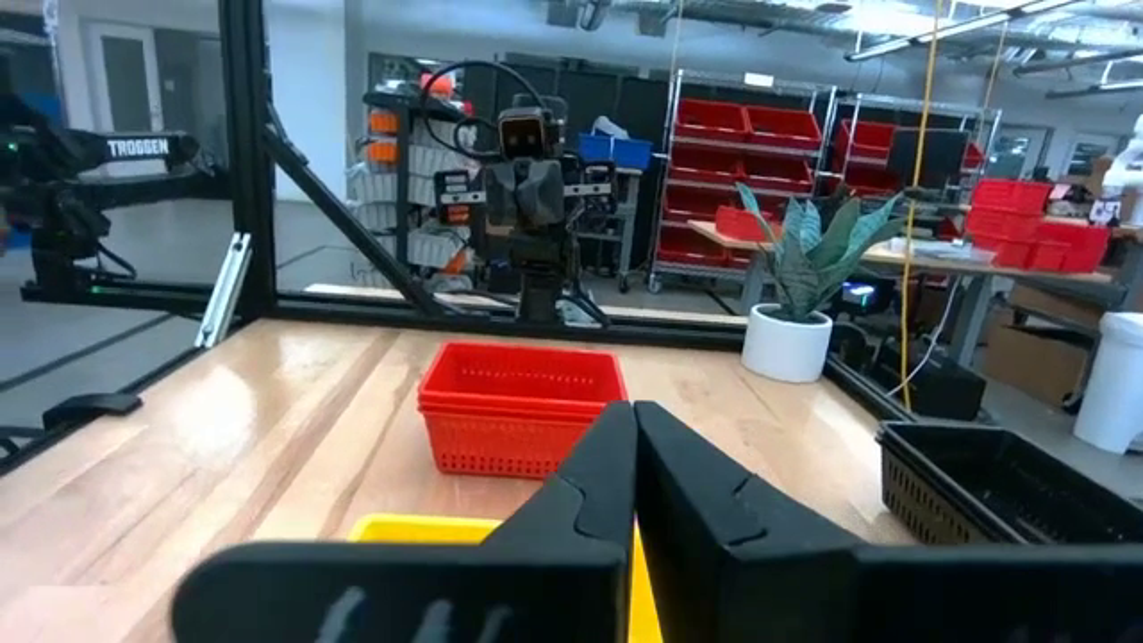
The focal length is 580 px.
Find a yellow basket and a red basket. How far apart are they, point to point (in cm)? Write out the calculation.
Yellow basket: at (418, 526), depth ≈ 26.1 cm
Red basket: at (708, 118), depth ≈ 415.1 cm
Difference in the image plane ≈ 189.6 cm
Depth difference = 415.1 - 26.1 = 389.0 cm
Distance = √(difference in the image plane² + depth difference²) = √(189.6² + 389.0²) = 432.7 cm
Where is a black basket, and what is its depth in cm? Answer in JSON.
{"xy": [1018, 506], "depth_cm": 41.8}
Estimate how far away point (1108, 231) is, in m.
2.390
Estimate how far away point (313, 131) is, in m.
4.147
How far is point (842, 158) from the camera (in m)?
4.123
